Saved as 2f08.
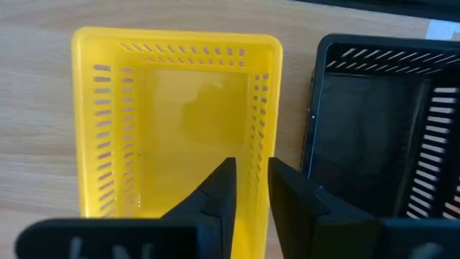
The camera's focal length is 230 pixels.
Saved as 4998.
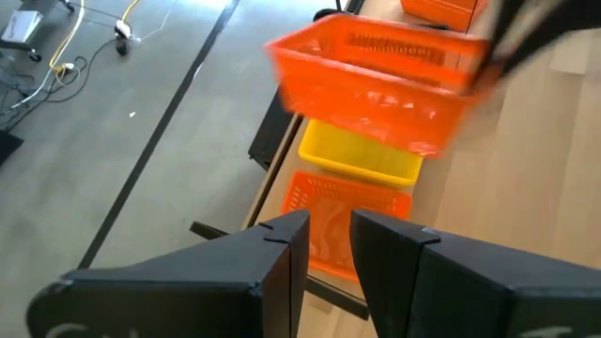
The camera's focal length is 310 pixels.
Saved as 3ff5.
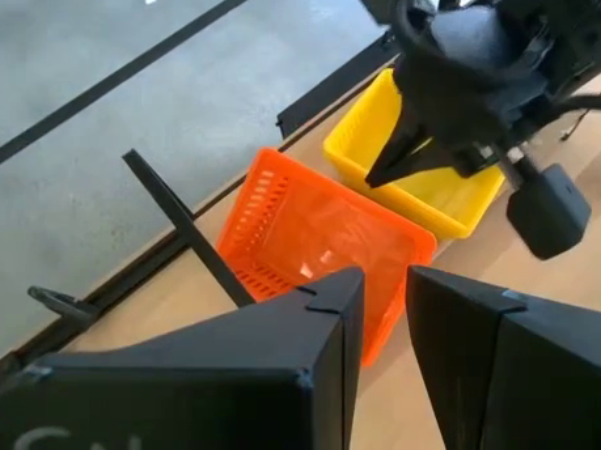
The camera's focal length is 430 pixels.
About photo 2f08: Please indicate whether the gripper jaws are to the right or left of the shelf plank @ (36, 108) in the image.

Right.

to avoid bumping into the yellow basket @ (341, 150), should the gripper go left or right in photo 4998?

Left.

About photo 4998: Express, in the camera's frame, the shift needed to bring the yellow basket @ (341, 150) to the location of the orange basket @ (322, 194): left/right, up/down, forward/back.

Left: 2.9 cm; down: 6.3 cm; back: 1.9 cm.

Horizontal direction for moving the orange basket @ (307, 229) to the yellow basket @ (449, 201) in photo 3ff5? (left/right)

Right.

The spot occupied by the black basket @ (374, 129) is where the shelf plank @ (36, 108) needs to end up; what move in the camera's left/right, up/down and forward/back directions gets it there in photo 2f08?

Right: 28.5 cm; down: 1.8 cm; back: 1.6 cm.

